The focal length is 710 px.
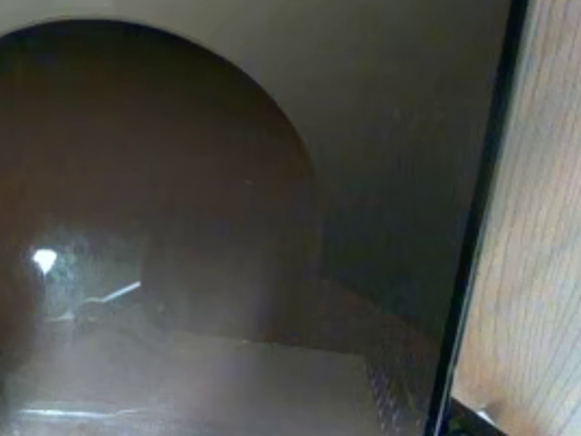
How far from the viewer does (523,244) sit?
16.63 inches

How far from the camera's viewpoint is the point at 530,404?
64.9 centimetres

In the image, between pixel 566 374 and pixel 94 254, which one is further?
pixel 566 374

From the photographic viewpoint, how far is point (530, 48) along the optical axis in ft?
0.97

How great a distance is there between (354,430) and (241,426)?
14mm

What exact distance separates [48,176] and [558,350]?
1.830 feet

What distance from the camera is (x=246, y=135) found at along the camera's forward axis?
7.9cm

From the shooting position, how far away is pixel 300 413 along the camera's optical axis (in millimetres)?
92

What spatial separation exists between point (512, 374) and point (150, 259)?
21.01 inches

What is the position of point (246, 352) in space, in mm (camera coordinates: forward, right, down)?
(89, -6, 17)

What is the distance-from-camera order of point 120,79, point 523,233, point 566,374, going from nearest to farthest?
1. point 120,79
2. point 523,233
3. point 566,374

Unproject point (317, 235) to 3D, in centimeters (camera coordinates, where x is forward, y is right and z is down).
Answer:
(8.5, 0.3, 0.2)

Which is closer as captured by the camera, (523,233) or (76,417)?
(76,417)

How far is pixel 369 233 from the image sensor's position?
0.282ft

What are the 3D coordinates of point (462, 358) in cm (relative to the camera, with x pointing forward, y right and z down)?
(50.6, 11.0, 9.3)

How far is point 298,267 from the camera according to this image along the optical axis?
0.284 feet

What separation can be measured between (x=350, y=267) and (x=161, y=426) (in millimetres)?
31

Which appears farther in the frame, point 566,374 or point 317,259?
point 566,374

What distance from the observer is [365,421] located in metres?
0.09

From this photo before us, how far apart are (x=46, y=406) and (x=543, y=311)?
0.47 meters

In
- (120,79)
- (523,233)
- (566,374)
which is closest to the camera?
(120,79)

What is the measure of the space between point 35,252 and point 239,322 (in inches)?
1.03

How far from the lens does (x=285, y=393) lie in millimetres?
91
